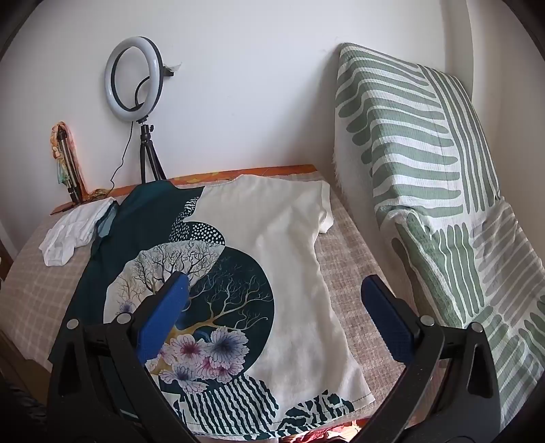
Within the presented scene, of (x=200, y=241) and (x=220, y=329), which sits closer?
(x=220, y=329)

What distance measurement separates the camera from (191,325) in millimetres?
236

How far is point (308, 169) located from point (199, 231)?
0.393 m

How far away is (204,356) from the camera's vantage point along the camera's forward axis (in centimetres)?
20.2

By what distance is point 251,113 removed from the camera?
0.555 metres

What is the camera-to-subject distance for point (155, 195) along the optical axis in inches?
19.74

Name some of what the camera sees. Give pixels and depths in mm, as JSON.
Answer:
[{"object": "green-striped cushion", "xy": [425, 187], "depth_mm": 391}]

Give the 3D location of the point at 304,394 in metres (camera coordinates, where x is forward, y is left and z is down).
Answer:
(0.166, -0.034, 0.196)

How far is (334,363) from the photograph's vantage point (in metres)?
0.189

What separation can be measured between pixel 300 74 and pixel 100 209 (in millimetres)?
662

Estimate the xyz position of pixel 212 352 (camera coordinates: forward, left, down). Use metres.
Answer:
(0.206, 0.073, 0.166)

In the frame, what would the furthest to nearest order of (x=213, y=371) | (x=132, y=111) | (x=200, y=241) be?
1. (x=132, y=111)
2. (x=200, y=241)
3. (x=213, y=371)

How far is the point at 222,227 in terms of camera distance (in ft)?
1.319

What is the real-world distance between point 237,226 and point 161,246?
15.6cm

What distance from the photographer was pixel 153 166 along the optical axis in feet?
1.682

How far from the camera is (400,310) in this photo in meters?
0.069

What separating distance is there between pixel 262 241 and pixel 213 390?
0.252m

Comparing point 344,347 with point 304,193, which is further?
point 304,193
